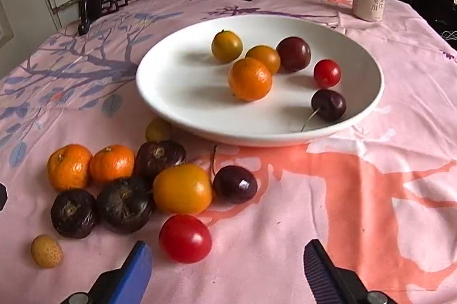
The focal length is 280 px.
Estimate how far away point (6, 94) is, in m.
0.360
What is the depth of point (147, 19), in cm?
44.9
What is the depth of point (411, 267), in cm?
14.7
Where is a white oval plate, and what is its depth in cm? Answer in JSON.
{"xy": [182, 81], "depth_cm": 28.4}
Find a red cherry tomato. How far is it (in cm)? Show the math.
Location: (184, 238)
Edges: (167, 220), (204, 257)
Apparent size = sqrt((204 - 167)**2 + (257 - 220)**2) = 52 px
Real size ~ 3.1 cm
Distance from the camera = focal length * real size / apparent size = 280 * 3.1 / 52 = 16.7 cm
